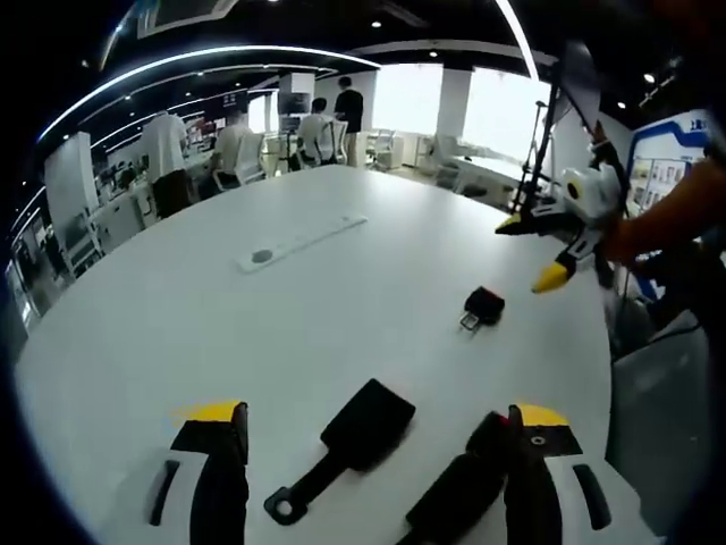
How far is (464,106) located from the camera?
327.9cm

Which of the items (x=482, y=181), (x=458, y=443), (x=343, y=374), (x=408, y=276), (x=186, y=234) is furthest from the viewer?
(x=482, y=181)

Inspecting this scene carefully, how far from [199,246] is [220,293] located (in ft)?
0.694

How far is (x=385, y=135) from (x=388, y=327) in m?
4.601

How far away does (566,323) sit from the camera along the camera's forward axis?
313mm

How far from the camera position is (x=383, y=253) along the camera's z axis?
1.396 ft

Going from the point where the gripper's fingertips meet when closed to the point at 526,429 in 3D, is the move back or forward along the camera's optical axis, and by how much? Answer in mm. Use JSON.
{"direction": "back", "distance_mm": 46}

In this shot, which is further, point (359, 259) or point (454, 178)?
point (454, 178)

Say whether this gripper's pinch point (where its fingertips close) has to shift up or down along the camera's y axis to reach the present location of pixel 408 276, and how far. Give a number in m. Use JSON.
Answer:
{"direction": "up", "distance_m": 0.082}

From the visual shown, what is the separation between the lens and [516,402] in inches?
8.44

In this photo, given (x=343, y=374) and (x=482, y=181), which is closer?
(x=343, y=374)

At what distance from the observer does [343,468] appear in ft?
0.532

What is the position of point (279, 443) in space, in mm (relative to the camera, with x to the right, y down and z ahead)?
(-86, 138, 174)

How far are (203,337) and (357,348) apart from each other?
0.205 m

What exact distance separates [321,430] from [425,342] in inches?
6.15

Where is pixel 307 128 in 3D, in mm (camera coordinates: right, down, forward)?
(-807, -1960, 2345)

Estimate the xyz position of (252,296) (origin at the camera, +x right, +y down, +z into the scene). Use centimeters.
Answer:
(-17.9, 0.8, 32.0)

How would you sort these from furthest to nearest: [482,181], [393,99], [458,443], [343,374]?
[393,99] → [482,181] → [343,374] → [458,443]

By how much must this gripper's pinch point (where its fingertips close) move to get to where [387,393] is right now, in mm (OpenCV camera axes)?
(7, 30, 80)

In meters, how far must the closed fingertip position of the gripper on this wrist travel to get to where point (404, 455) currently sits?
0.108

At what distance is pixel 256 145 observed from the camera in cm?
193.0

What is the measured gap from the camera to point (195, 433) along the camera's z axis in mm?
60

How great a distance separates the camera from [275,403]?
205 millimetres

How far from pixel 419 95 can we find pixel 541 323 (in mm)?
5147

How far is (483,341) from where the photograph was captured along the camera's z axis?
283 mm

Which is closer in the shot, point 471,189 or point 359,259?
point 359,259

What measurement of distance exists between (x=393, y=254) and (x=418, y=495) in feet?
1.198
